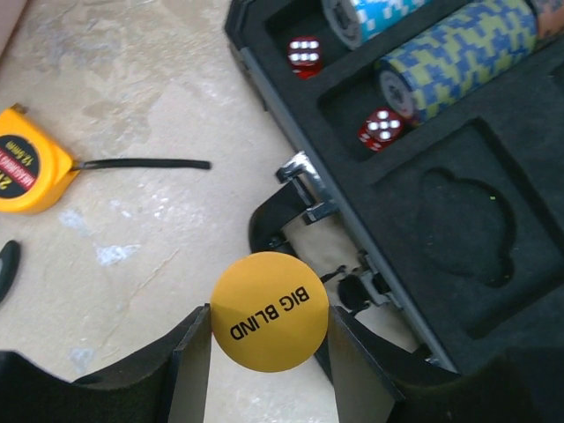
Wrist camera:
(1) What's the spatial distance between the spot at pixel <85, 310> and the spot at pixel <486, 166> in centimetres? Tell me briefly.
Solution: Around 25.6 centimetres.
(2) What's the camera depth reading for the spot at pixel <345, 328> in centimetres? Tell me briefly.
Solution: I'd say 10.9 centimetres.
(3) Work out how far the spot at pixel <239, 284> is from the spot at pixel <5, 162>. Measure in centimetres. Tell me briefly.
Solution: About 18.5 centimetres.
